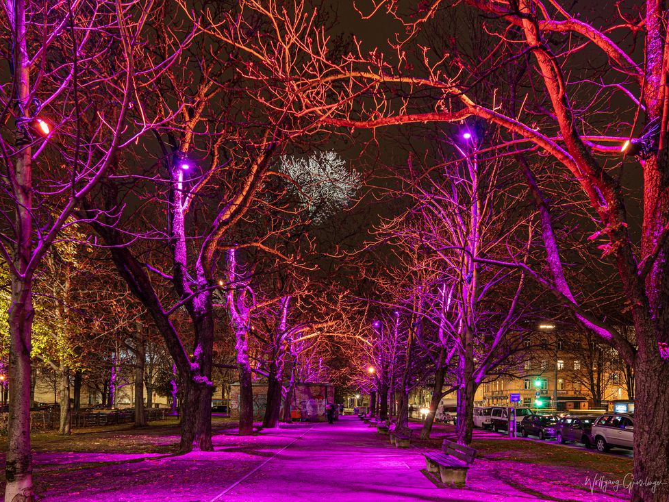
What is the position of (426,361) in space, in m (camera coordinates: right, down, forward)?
(6.61, 7.94, 43.65)

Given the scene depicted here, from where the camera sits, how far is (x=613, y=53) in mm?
7740

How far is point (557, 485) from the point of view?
40.1 feet

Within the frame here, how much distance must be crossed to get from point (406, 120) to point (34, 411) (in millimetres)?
35444

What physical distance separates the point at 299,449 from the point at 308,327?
9839mm

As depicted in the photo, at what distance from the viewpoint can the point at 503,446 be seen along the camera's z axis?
26.0 metres

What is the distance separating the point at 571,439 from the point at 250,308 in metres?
19.1

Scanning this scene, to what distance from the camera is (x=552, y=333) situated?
38.3 m

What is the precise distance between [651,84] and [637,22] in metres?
0.81

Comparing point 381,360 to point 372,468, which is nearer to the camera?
point 372,468

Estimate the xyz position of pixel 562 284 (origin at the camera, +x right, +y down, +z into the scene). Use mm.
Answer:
(3448, 507, 9162)

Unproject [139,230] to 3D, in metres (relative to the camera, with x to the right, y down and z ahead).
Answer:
(-7.68, -0.81, 23.85)

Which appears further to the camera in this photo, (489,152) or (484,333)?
(484,333)

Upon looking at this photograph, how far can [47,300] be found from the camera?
24.4m

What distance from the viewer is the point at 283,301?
33908 mm

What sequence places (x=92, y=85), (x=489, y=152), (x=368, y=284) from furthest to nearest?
(x=368, y=284) > (x=489, y=152) > (x=92, y=85)

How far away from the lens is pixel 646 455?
705 centimetres

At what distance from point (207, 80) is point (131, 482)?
10.5m

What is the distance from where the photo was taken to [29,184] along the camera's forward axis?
8690mm

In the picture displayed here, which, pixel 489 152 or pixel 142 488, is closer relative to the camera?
pixel 142 488

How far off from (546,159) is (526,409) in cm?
3454

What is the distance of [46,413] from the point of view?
34415mm

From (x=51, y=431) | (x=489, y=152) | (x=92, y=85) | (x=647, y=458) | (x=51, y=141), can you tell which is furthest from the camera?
(x=51, y=431)
